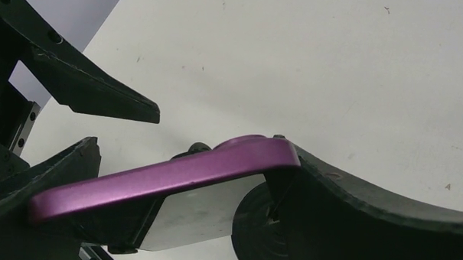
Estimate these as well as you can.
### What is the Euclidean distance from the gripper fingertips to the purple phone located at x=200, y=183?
6.4 centimeters away.

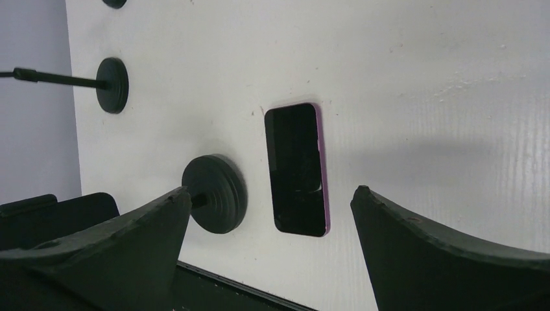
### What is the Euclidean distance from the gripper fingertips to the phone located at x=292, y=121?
17.1 centimeters away.

